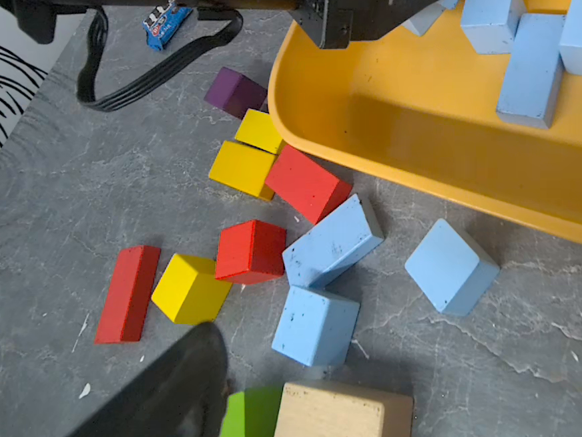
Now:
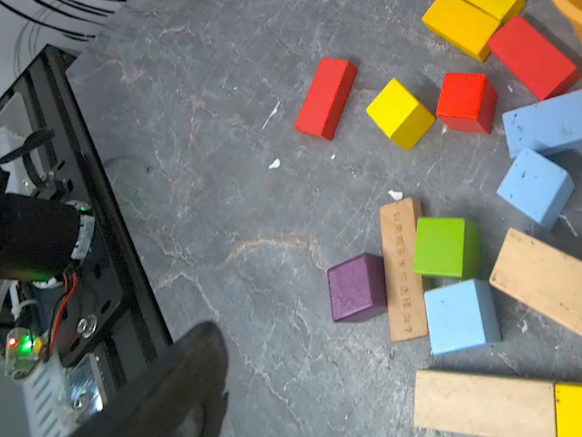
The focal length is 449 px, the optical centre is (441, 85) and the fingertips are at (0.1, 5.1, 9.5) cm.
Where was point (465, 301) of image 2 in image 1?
out of view
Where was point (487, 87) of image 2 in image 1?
[264, 229]
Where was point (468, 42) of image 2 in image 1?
[248, 187]
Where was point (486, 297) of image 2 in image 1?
out of view
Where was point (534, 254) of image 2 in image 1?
[307, 405]
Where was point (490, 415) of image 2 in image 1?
out of view
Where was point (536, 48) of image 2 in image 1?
[306, 172]
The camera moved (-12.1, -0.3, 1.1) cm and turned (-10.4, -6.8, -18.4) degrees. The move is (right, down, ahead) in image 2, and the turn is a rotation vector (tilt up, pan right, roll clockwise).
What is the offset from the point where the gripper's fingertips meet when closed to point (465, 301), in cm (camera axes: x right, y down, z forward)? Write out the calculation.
In image 1: out of view, so can't triangulate
Estimated depth ≈ 23.6 cm
Right of the camera ≈ 1.3 cm
Down from the camera ≈ 10.6 cm
From the fingertips = (right, down, depth) - fingertips = (1.3, 10.6, 23.6) - (0.1, 5.1, 9.5) = (1.2, 5.5, 14.1) cm
Would closing now pinch that exact spot? no
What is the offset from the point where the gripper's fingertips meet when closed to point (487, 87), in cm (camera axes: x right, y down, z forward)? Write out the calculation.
In image 1: (264, 229)
Lens distortion: small
Corrected for the turn = (264, 229) rotated by (10.4, 6.8, 18.4) degrees = (306, 91)
Parallax in x = 306 - 487 = -181 px
Pixels from centre = 306 - 441 = -135 px
Depth = (focal length * move right - pixels from centre * move ahead) / parallax = (449 * (-12.1) - (-135) * 1.1) / (-181) = (-5432.9 - (-148.5)) / (-181) = -5284.4 / (-181) = 29.2 cm
Right of the camera = (x - centre x) * depth / focal length = (487 - 441) * 29.2 / 449 = 3.0 cm
Down from the camera = (y - centre y) * depth / focal length = (87 - 85) * 29.2 / 449 = 0.1 cm
From the fingertips = (right, down, depth) - fingertips = (3.0, 0.1, 29.2) - (0.1, 5.1, 9.5) = (2.9, -5.0, 19.7) cm
Would closing now pinch that exact spot? no
